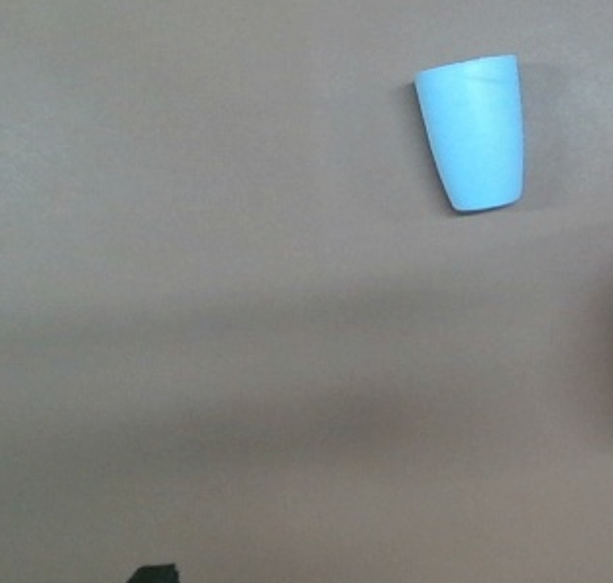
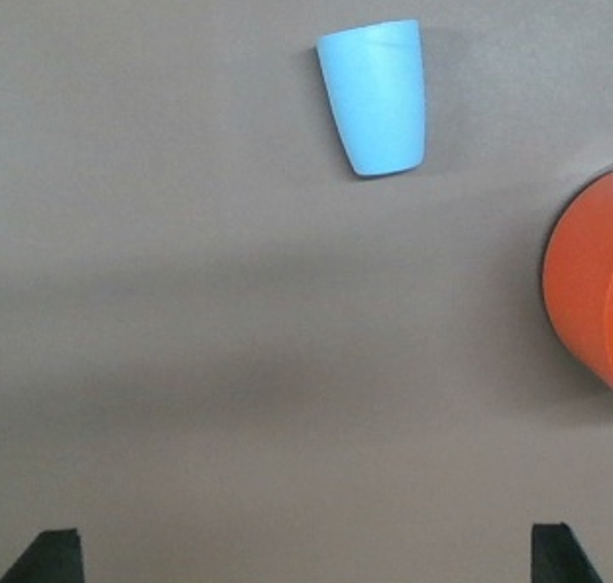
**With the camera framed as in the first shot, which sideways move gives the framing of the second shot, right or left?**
Right

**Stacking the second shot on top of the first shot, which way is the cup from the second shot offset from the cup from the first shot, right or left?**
Left

